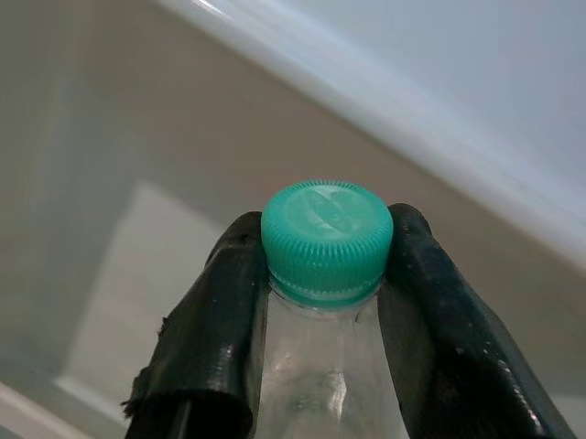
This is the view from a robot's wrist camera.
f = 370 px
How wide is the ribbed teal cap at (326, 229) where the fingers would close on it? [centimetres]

2.7 centimetres

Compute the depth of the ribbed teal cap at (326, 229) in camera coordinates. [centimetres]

7.7 centimetres

